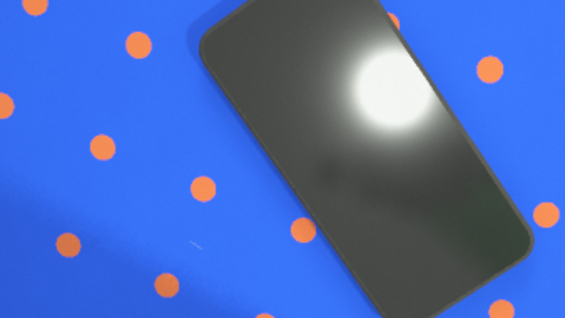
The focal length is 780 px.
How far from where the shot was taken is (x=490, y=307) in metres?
0.317

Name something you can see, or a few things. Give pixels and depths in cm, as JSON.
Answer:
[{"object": "phone", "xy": [366, 139], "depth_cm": 30.9}]

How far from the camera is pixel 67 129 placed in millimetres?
335

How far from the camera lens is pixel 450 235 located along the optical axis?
308mm

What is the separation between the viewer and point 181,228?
0.333m

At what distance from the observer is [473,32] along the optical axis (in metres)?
0.306

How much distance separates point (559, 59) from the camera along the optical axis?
0.990 feet

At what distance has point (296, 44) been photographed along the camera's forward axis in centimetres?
30.9
